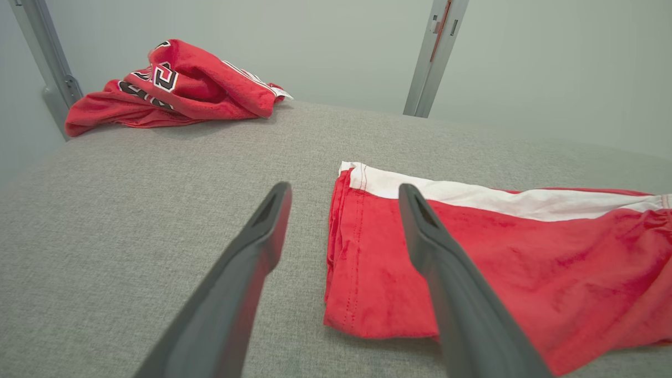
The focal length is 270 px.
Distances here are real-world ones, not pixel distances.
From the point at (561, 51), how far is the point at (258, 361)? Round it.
88 cm
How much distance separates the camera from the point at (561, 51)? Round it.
63 cm
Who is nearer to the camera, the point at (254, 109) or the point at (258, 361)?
the point at (258, 361)
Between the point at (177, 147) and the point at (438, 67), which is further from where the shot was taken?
the point at (438, 67)
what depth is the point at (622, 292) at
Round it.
18 cm
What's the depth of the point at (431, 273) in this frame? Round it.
8 cm
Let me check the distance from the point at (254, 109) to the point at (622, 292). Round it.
39 cm
